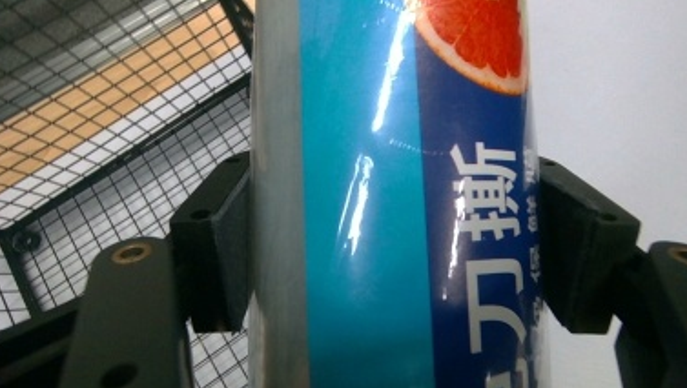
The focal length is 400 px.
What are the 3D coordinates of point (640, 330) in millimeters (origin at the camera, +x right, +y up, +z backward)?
(53, -24, -68)

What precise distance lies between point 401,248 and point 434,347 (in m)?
0.017

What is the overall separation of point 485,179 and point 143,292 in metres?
0.061

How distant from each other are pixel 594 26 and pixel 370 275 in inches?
12.19

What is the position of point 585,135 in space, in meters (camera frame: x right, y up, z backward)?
(0.164, 0.040, -0.259)

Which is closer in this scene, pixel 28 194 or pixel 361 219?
pixel 361 219

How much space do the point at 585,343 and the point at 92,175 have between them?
337 millimetres

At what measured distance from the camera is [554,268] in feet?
0.284

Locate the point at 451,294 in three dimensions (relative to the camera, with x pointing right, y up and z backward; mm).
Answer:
(18, -17, -66)

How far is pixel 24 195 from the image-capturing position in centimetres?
26.8

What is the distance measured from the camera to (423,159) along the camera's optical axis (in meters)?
0.068

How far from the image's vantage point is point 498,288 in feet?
0.228

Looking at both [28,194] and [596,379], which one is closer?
[596,379]

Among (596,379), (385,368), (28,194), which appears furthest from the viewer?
(28,194)

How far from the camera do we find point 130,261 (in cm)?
7.1

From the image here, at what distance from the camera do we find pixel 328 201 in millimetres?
69

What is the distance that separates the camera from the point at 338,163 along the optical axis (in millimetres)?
69

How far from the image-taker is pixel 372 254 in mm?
67

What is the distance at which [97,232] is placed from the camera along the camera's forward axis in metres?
0.270

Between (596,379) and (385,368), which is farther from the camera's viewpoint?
(596,379)

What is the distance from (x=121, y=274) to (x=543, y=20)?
1.036 ft

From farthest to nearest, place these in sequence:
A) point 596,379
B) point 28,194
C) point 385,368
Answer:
1. point 28,194
2. point 596,379
3. point 385,368
